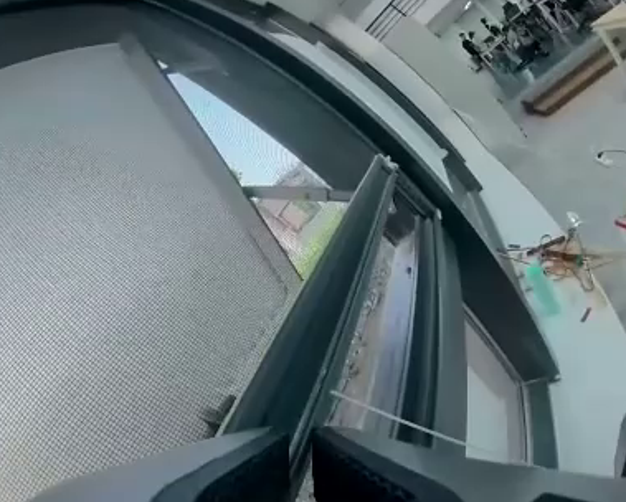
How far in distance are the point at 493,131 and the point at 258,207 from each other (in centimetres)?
239.6

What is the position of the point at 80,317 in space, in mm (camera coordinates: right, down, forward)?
(-321, 77, 257)

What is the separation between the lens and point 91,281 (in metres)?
0.286

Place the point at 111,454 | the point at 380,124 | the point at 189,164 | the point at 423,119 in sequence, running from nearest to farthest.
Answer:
1. the point at 111,454
2. the point at 380,124
3. the point at 189,164
4. the point at 423,119

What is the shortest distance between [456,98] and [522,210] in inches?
51.23

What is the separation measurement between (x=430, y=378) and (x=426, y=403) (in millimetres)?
24

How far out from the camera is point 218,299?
452mm

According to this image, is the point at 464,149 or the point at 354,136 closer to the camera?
the point at 354,136

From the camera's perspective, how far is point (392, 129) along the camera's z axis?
1.454 ft

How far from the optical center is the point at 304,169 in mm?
512

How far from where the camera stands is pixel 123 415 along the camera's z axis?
0.248 m

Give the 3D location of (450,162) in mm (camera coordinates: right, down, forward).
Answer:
(1029, -700, 1792)

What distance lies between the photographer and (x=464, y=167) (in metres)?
1.775

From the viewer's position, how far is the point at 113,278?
1.029 feet

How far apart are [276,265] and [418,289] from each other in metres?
0.386

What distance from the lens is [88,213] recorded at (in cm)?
30.9

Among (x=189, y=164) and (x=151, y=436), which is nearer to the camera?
(x=151, y=436)

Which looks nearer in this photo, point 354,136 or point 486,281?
point 354,136

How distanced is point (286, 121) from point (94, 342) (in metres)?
0.480

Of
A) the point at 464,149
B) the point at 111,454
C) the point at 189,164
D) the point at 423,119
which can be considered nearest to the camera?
the point at 111,454

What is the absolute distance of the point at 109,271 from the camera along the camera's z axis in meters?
0.313

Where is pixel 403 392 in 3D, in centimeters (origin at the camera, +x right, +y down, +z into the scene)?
(7.9, 11.7, 18.3)

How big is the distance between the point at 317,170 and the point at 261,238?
0.657 ft
